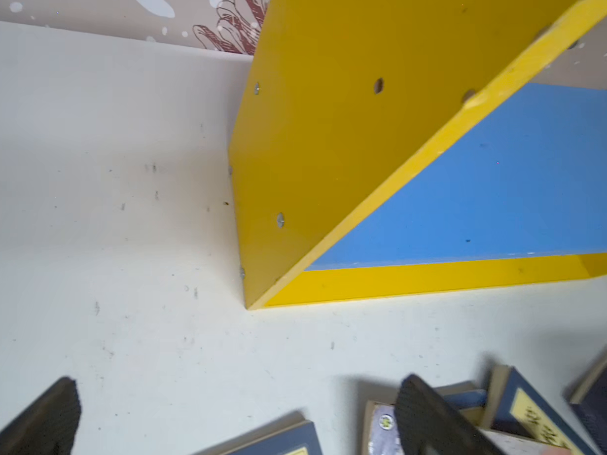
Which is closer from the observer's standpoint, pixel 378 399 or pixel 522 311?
pixel 378 399

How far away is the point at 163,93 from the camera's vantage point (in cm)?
42.8

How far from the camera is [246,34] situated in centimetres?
50.8

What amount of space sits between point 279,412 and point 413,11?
328mm

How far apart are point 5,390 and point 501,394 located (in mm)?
485

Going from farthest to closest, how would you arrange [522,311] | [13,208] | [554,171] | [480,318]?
[522,311] → [480,318] → [554,171] → [13,208]

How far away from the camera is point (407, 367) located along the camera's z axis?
1.350 feet

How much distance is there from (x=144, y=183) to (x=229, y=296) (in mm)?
160

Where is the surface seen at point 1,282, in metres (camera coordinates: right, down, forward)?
(-0.291, 0.051, 0.275)

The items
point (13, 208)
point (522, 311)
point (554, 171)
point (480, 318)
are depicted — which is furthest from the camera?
point (522, 311)

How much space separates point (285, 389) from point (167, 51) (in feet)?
1.496

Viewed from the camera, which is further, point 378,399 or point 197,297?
point 378,399

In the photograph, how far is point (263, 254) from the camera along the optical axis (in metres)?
0.303

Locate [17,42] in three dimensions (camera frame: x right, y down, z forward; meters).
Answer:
(-0.386, -0.235, 0.370)

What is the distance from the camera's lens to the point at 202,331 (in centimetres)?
33.6

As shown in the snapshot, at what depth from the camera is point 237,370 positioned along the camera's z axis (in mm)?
336

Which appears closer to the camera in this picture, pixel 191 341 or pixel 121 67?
pixel 191 341

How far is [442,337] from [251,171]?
11.61 inches

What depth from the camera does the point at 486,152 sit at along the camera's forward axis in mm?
374

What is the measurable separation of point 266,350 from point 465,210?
22.6 cm

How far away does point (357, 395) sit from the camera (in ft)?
1.236

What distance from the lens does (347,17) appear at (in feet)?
0.546

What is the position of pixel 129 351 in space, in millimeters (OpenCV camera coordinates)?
(-167, 112, 302)
